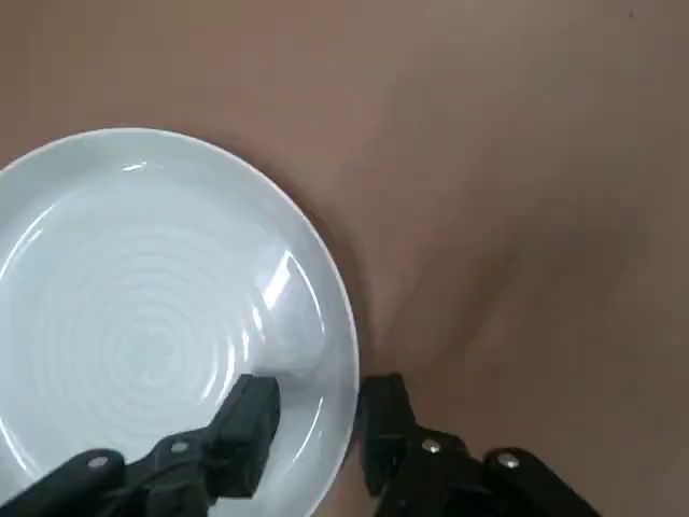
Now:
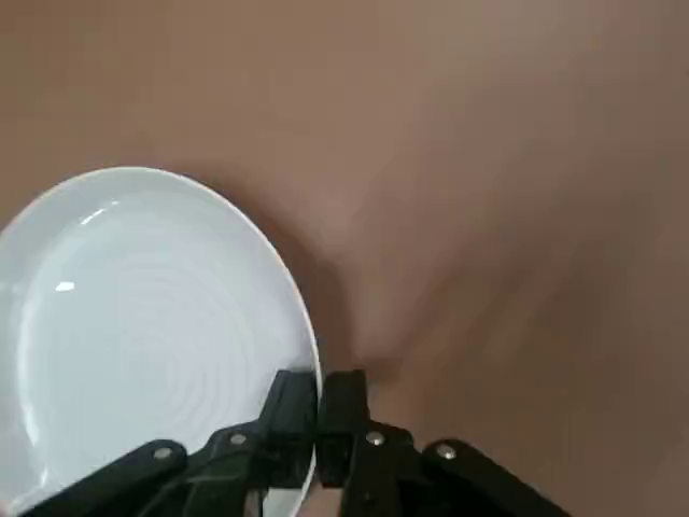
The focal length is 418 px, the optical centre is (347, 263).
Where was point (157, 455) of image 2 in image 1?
on the gripper
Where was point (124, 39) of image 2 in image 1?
out of view
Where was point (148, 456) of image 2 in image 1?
on the gripper
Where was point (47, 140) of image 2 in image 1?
out of view
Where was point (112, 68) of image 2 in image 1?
out of view
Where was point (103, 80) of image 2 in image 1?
out of view
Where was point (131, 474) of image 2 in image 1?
on the gripper
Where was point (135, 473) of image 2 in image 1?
on the gripper
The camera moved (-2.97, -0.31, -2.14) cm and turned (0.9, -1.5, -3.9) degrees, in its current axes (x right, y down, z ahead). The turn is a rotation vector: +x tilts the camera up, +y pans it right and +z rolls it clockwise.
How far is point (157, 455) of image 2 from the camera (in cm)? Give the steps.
Match in image 1: it moves with the camera, so can't triangulate
Estimated depth ≈ 9.5 cm
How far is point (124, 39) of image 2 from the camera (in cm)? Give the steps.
Match in image 1: out of view, so can't triangulate
Estimated depth ≈ 20.2 cm
